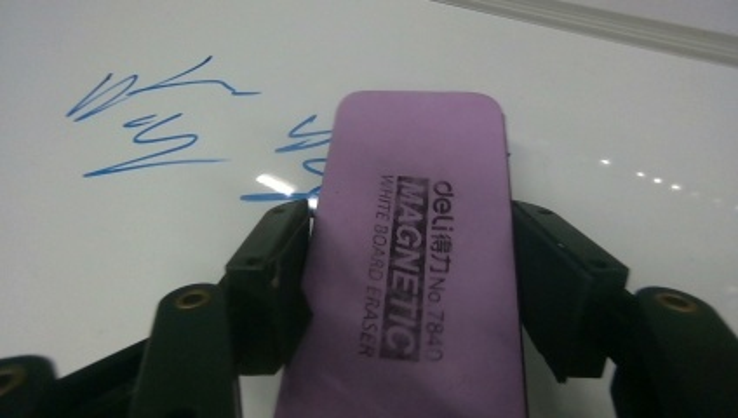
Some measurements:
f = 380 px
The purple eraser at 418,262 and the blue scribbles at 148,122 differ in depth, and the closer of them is the purple eraser.
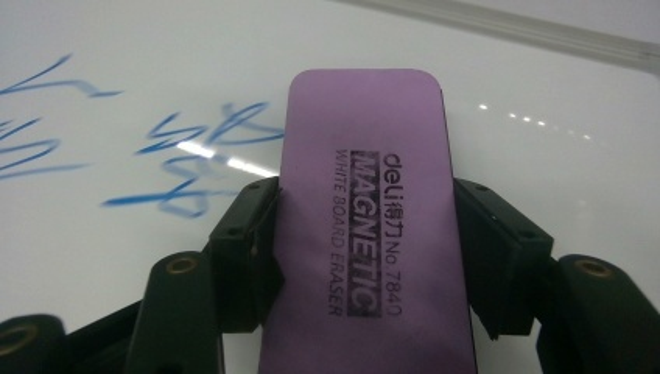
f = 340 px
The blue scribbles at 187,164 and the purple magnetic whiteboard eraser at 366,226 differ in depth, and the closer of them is the purple magnetic whiteboard eraser.
